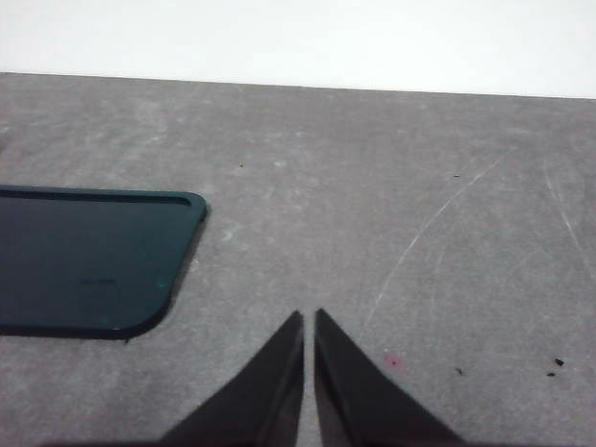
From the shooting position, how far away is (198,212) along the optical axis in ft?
1.196

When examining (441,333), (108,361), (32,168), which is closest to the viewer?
(108,361)

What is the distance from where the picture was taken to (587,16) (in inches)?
23.71

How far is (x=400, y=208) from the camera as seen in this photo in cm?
39.1

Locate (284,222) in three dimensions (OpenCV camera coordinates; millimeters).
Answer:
(-12, -1, 367)

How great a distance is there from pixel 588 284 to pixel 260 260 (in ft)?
0.785

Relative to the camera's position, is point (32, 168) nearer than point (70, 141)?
Yes

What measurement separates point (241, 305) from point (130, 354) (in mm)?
71

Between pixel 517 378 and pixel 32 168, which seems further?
pixel 32 168

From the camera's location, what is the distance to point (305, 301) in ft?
0.953

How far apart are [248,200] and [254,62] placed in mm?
348

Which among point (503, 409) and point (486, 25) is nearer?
point (503, 409)

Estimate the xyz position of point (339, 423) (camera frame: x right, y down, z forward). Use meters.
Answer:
(0.008, 0.038, 0.083)

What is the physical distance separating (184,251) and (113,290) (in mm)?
55

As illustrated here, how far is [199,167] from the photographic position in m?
0.446

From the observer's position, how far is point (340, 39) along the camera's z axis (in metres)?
0.637

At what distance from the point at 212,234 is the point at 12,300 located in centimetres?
13.9

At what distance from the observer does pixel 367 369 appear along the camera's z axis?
0.087 metres

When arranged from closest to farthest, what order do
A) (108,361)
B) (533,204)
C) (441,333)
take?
(108,361) → (441,333) → (533,204)

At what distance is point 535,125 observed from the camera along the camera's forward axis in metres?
0.569

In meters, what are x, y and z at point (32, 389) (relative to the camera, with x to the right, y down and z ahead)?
(-0.140, 0.088, 0.232)

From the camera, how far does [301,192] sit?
0.410m

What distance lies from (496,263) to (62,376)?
297 millimetres
